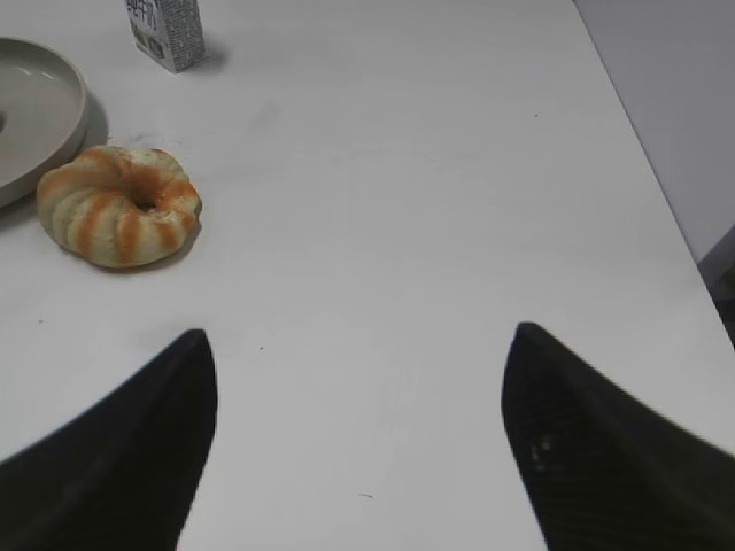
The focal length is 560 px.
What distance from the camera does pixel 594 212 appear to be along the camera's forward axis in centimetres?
45.5

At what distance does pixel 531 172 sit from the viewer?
0.48 m

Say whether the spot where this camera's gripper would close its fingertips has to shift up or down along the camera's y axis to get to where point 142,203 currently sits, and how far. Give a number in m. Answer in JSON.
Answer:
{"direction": "up", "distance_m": 0.065}

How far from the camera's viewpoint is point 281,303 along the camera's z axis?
0.41 m

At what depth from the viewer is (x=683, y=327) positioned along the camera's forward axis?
15.22 inches

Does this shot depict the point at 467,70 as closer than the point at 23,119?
No

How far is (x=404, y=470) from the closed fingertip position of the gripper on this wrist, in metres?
0.24

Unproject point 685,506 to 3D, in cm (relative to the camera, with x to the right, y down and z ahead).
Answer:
(3.6, 2.8, 6.4)

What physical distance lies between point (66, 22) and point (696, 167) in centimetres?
63.4

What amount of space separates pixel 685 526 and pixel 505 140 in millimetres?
475

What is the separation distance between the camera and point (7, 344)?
0.39m

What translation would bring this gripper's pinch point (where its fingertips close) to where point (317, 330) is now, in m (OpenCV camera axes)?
(-0.036, 0.027, 0.273)

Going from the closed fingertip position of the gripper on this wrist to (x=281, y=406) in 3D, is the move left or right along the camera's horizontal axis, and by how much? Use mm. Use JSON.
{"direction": "left", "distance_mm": 55}

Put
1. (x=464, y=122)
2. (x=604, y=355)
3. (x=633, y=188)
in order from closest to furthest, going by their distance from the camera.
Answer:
1. (x=604, y=355)
2. (x=633, y=188)
3. (x=464, y=122)

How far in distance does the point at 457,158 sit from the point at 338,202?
0.12 m

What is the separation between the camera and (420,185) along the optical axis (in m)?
0.48

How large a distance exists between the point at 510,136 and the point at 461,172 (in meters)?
0.07

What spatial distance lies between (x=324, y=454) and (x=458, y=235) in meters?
0.20

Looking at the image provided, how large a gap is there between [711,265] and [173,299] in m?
0.39

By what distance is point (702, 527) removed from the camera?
0.06m

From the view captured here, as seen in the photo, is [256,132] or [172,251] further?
[256,132]

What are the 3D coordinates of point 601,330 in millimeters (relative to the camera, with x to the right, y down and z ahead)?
(158, 52, 387)

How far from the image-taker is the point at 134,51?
0.59m

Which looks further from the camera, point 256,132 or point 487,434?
point 256,132

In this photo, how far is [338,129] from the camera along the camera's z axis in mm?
522

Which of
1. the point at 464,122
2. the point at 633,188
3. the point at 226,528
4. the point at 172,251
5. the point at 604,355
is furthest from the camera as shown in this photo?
the point at 464,122

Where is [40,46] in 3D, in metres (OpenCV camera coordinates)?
(-0.305, -0.193, 0.527)
